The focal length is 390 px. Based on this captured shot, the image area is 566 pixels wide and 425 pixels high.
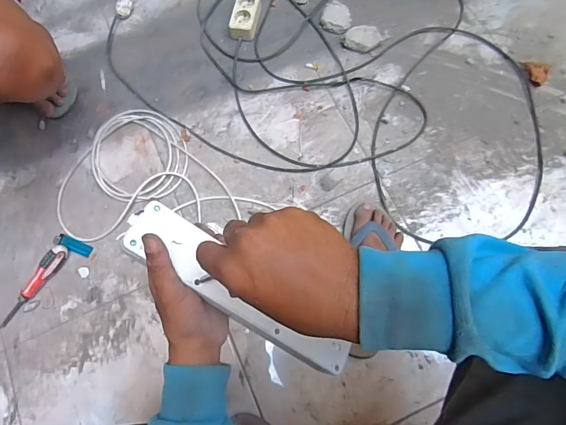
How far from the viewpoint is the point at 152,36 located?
907mm

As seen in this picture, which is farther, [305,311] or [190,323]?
[190,323]

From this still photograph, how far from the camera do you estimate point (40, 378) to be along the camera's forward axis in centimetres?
72.8

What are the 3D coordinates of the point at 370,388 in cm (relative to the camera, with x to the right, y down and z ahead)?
(15.3, 30.8, 72.4)

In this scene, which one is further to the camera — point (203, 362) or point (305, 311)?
point (203, 362)

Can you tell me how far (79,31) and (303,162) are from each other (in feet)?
2.106

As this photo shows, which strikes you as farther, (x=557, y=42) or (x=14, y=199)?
(x=557, y=42)

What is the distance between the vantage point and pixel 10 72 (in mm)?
537

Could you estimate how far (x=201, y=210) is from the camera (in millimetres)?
800

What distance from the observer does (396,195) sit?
2.673 feet

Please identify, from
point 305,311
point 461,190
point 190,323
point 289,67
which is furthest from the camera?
point 289,67

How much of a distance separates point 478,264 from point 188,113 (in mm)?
740

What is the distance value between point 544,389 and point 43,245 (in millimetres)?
834

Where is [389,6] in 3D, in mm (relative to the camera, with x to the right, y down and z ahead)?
(251, -492, 917)

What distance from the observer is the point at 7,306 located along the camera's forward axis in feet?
2.476

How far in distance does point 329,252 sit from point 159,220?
0.639 ft

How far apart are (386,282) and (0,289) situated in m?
0.813

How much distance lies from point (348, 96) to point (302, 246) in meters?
0.678

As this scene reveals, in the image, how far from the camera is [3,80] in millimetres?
538

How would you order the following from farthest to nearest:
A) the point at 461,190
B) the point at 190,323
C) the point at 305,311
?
the point at 461,190
the point at 190,323
the point at 305,311

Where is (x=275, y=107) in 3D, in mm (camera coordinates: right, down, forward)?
(-18, -235, 859)

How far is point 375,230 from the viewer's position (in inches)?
29.56

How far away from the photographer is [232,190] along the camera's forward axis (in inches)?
31.90
